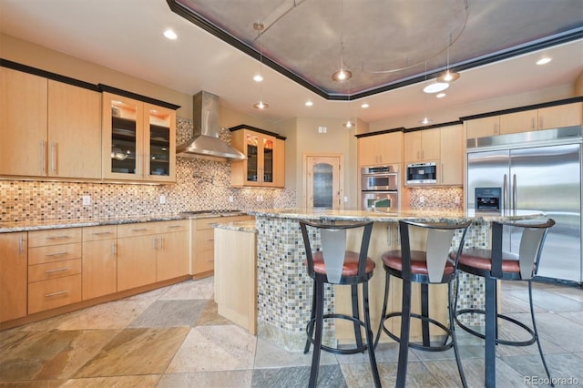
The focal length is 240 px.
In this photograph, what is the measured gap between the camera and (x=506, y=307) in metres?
2.58

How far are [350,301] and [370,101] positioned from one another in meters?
3.59

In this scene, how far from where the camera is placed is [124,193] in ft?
10.9

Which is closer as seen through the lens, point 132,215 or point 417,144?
point 132,215

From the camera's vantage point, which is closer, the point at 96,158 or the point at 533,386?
the point at 533,386

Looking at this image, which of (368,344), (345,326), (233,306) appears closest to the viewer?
(368,344)

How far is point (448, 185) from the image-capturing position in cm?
435

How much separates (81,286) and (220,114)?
3200mm

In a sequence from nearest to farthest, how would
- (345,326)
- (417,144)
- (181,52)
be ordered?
1. (345,326)
2. (181,52)
3. (417,144)

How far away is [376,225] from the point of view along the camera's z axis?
1.93m

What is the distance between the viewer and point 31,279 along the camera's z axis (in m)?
2.26

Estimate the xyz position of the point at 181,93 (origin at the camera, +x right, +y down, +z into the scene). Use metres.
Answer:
(-1.75, -1.61, 3.89)

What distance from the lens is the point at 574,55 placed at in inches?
112

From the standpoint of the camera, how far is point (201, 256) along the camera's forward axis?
351 centimetres

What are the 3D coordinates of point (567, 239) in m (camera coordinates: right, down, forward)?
(3.58, 0.58, 3.16)

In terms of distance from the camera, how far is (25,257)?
2.23 meters

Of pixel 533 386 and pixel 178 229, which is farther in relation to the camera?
pixel 178 229

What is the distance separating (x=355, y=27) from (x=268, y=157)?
9.01 feet

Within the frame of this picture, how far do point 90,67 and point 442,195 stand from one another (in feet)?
19.0

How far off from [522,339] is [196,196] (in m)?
4.23

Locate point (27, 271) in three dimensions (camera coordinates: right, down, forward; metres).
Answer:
(-2.42, 0.72, 2.24)

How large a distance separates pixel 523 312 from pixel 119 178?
4.68 metres

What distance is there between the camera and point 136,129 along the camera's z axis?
10.3ft
